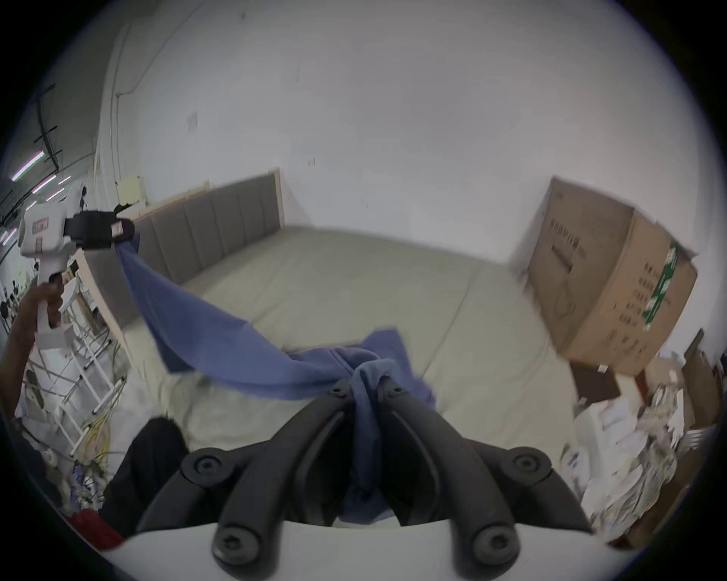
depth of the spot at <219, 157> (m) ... 1.25
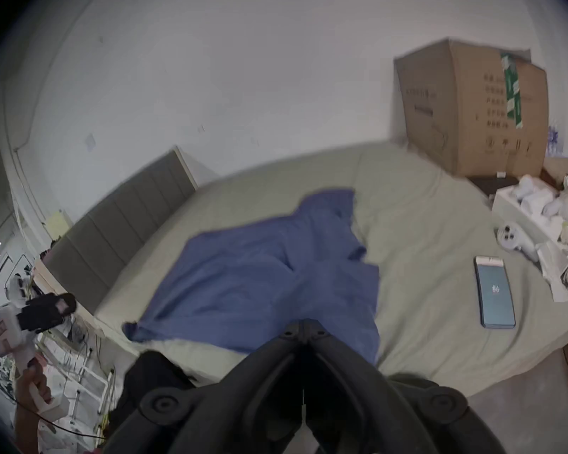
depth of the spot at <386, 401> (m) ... 0.04
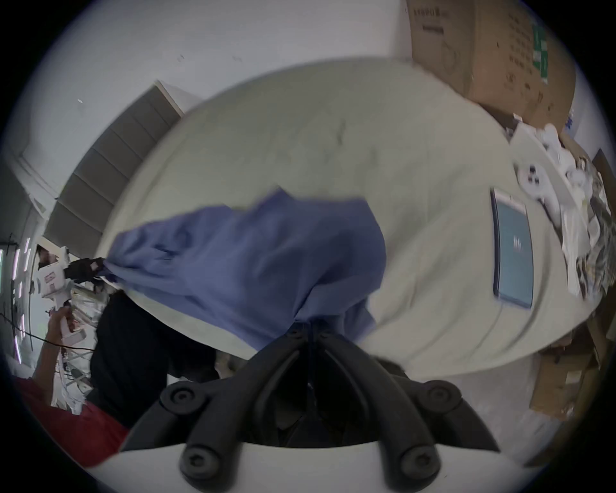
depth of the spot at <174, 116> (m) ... 0.61
